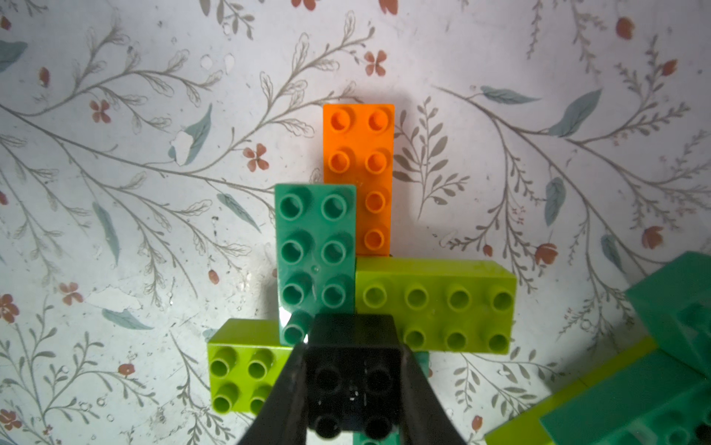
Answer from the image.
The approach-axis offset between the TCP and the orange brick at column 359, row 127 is 2 inches.
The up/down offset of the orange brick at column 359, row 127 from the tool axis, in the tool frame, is 3 inches up.
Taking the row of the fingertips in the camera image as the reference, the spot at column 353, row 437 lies below it.
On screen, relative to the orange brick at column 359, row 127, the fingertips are lower.
